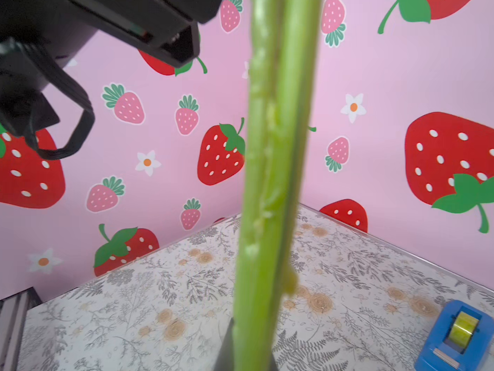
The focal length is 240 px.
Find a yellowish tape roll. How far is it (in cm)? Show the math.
Pixel: (463, 326)
Edges: (455, 344), (470, 315)
Apparent size = √((470 − 455)² + (344 − 315)²) = 33 px
Actual size ≈ 4.1 cm
Distance = focal length × actual size ÷ apparent size = 240 × 4.1 ÷ 33 = 29.8 cm
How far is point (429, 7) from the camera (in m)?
0.405
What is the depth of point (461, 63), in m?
0.393
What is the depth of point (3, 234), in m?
0.490
